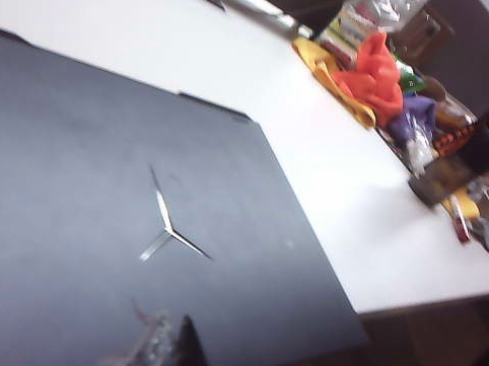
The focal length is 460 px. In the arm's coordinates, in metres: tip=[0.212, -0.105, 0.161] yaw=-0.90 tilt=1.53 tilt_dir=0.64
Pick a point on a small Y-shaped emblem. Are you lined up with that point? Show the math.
Small Y-shaped emblem: pixel (167, 225)
Where the gripper would land if lowered vertically: below the image
Offset right in the image ≈ 0.052 m
Offset up in the image ≈ 0.168 m
Image right, in the arm's axes = (cos(yaw), sin(yaw)) = (cos(-0.90), sin(-0.90)) = (0.622, -0.783)
Image up, in the arm's axes = (-sin(yaw), cos(yaw)) = (0.783, 0.622)
Move = offset right * image right + offset up * image up = 0.052 * (0.622, -0.783) + 0.168 * (0.783, 0.622) = (0.164, 0.064) m
Goal = tip + move = (0.212, -0.105) + (0.164, 0.064) = (0.376, -0.041) m
Distance to move = sqrt(0.164^2 + 0.064^2) = 0.176 m
Lined up (within 0.02 m)? 0.176 >= 0.02, so no
